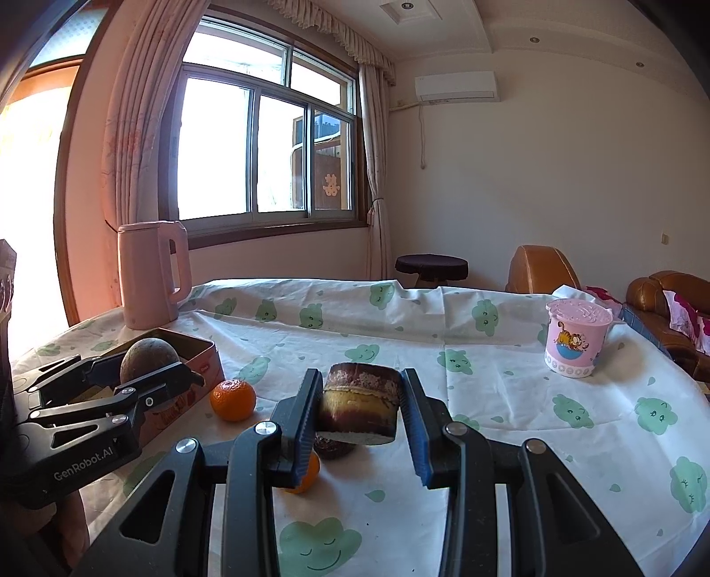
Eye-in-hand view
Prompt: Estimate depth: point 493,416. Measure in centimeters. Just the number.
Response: 22.9

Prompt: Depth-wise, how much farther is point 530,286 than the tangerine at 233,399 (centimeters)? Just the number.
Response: 83.3

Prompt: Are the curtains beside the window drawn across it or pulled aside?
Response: The curtains are pulled aside, leaving the window uncovered.

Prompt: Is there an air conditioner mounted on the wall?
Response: Yes, a white air conditioner is mounted high on the wall.

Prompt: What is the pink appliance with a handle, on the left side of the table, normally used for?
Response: It looks like an electric kettle, which is normally used for boiling water.

